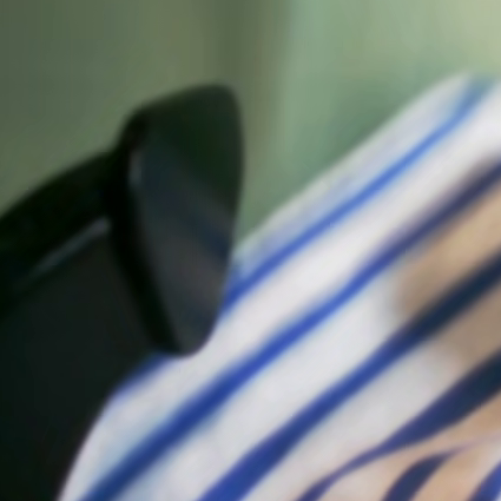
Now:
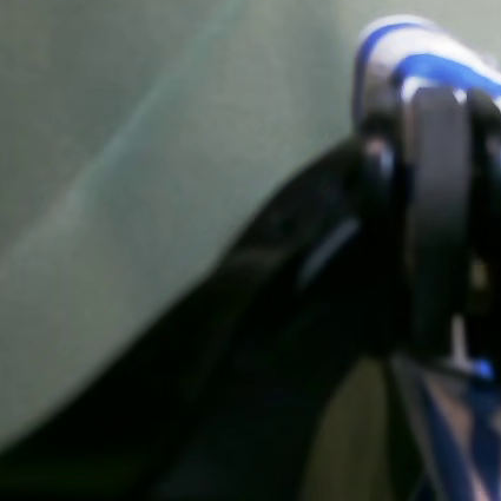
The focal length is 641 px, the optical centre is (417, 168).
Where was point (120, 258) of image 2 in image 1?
out of view
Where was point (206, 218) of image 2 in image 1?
out of view
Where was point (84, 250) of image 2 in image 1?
out of view
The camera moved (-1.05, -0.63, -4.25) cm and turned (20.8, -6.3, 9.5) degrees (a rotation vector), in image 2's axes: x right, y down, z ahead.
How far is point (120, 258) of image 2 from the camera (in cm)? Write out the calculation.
Same point in image 1: out of view, so can't triangulate
Depth by eye ≈ 18.7 cm
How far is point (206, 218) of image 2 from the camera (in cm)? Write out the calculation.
Same point in image 1: out of view, so can't triangulate
Depth by eye ≈ 19.3 cm
